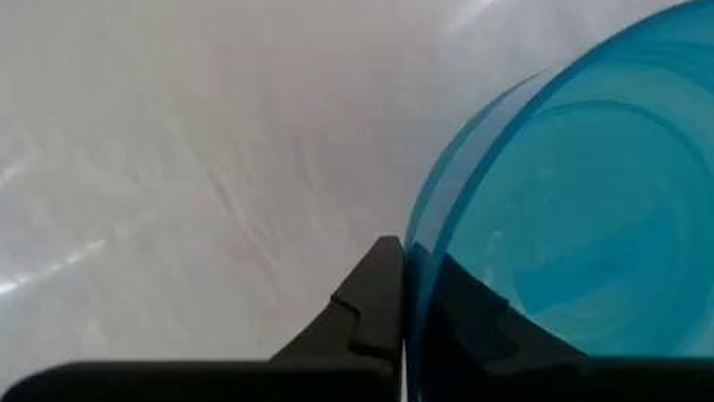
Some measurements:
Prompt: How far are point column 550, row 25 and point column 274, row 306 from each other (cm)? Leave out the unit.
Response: 10.7

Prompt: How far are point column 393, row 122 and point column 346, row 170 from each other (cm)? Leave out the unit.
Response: 1.8

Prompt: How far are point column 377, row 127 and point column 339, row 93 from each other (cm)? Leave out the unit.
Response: 1.4

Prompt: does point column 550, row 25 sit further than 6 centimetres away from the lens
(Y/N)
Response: Y

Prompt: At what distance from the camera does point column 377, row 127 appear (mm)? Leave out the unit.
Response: 134

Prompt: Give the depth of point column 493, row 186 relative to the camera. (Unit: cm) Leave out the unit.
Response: 13.1

